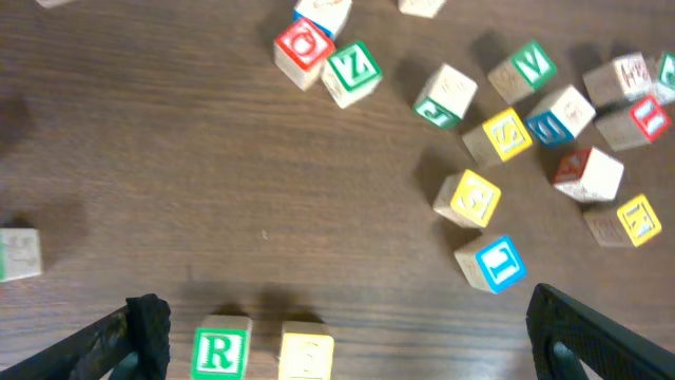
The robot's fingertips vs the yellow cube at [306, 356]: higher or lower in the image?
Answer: The robot's fingertips are higher in the image.
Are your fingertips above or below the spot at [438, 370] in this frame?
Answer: In the frame, the fingertips are above the spot at [438, 370].
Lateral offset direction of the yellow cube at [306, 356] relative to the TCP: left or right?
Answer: I'd say left.
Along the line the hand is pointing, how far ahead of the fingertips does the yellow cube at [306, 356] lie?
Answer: Roughly 73 millimetres ahead of the tips.
